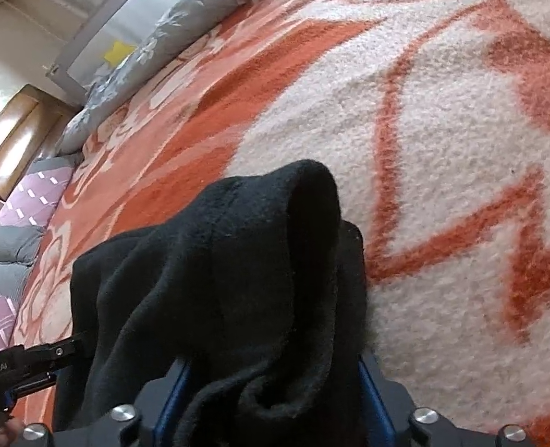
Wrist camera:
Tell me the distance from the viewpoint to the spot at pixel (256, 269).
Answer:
roughly 100mm
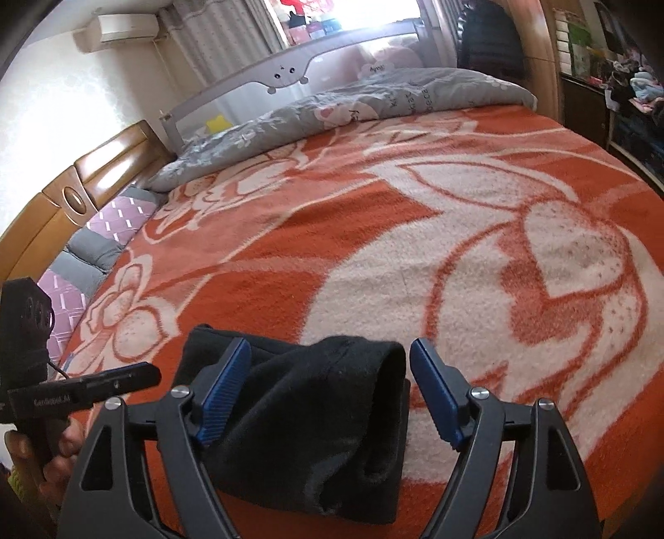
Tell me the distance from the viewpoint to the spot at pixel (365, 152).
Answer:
roughly 600mm
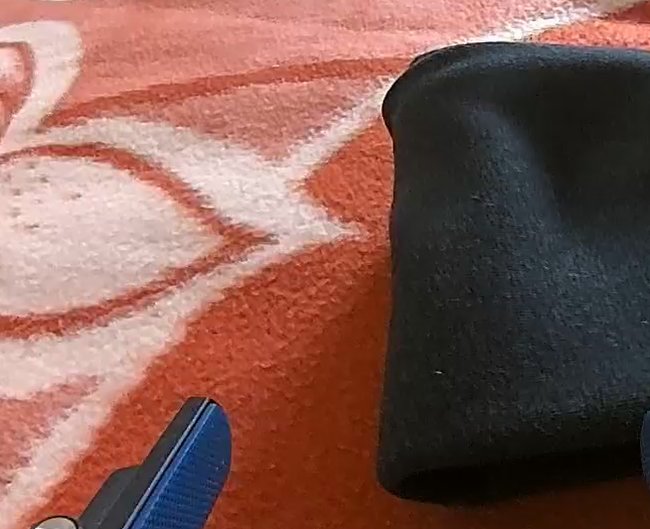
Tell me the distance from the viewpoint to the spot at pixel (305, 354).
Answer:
roughly 212mm
